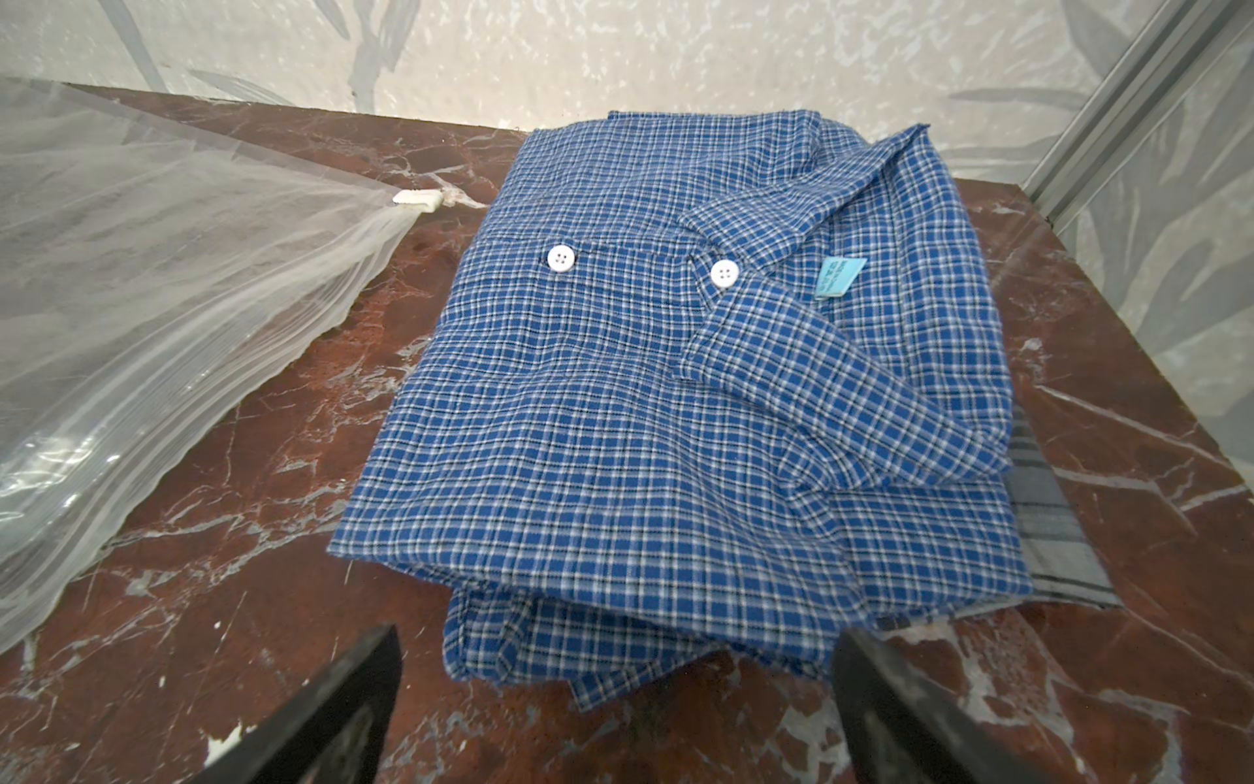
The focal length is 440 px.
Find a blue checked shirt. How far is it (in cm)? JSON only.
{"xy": [676, 466], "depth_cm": 14.7}
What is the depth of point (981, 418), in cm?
16.2
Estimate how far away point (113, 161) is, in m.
0.320
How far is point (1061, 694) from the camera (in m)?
0.155
